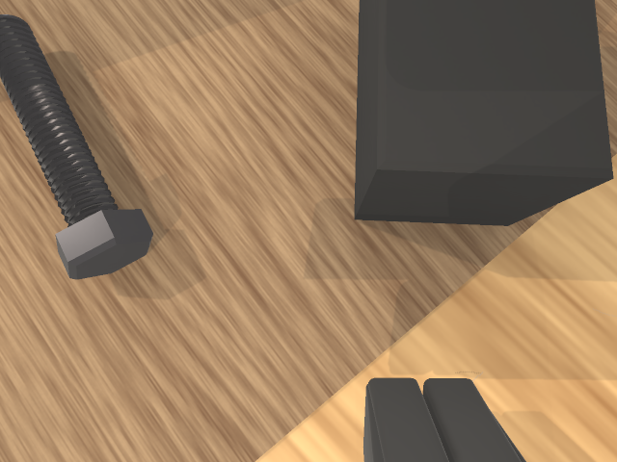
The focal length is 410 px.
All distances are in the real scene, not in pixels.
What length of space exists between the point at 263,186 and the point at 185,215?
2.2cm

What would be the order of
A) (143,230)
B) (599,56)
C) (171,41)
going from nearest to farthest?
1. (599,56)
2. (143,230)
3. (171,41)

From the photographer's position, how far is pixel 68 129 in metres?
0.10

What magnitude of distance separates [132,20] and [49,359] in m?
0.10

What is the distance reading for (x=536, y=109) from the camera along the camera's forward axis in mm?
70

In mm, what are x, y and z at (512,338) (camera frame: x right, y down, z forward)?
(51, 27, 103)

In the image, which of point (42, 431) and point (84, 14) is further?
point (84, 14)

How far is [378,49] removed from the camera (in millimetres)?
74

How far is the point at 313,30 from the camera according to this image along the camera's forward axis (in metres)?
0.12

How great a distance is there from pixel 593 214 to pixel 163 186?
0.374 feet

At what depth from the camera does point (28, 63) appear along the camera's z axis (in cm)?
10.4

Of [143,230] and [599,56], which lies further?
[143,230]

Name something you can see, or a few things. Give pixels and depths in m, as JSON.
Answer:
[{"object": "bolt", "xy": [67, 163], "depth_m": 0.096}, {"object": "block", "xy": [477, 109], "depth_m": 0.070}]

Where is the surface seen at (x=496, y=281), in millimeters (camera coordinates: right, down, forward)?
(48, 13, 106)

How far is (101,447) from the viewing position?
0.321 feet

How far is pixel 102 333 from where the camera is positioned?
10.3 cm

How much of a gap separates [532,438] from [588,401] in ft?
0.05

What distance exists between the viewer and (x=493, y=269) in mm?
106
